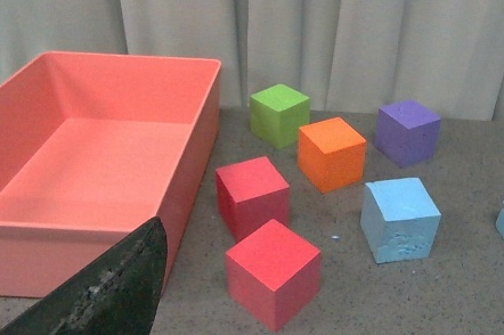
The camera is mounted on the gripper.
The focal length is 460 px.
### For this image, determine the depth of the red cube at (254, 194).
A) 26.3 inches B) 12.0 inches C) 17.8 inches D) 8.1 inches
C)

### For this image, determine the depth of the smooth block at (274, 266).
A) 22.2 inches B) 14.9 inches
B)

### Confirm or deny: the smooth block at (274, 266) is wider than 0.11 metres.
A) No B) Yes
A)

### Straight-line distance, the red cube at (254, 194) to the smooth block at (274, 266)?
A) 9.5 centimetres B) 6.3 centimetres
A)

